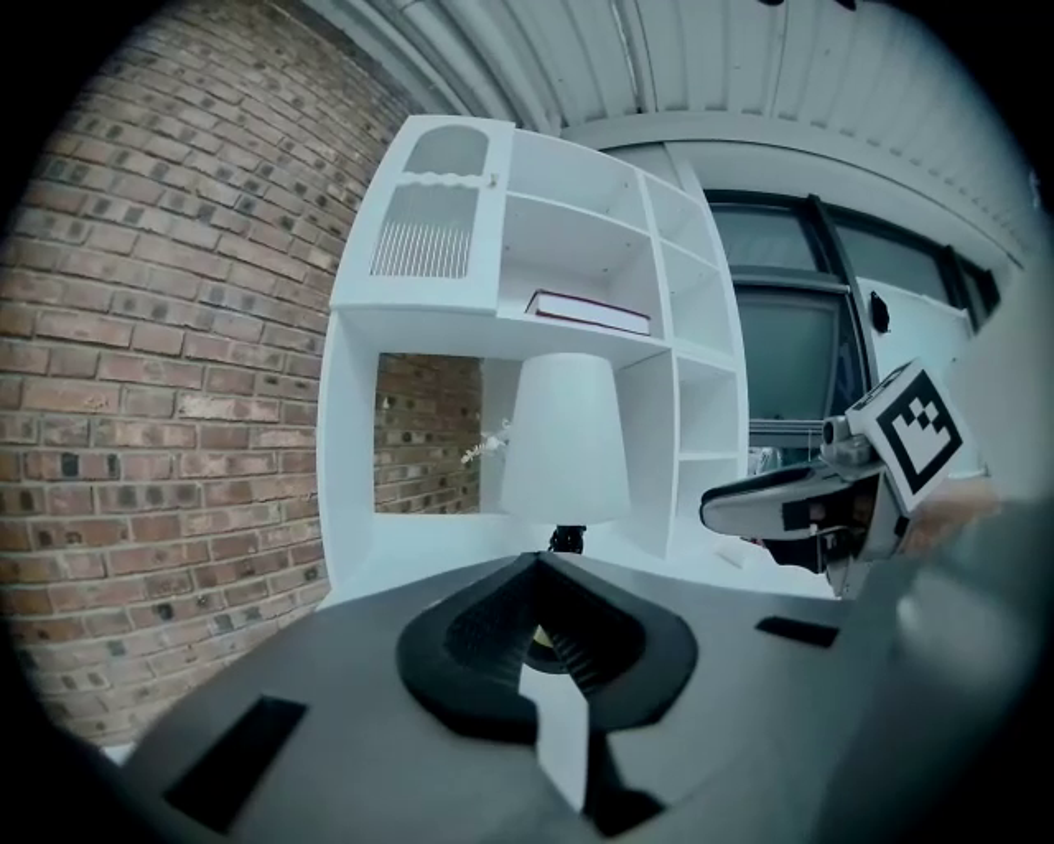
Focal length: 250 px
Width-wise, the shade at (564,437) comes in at 11.8 cm.
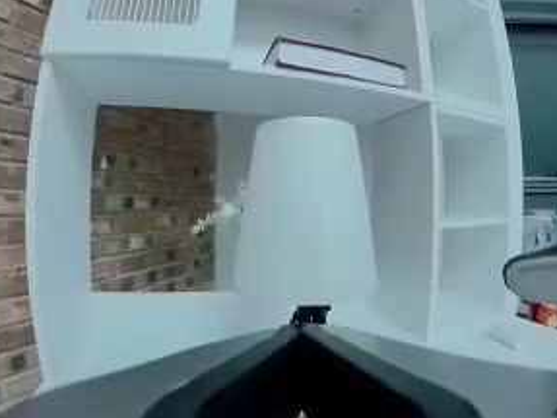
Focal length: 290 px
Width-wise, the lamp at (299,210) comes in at 12.1 cm.
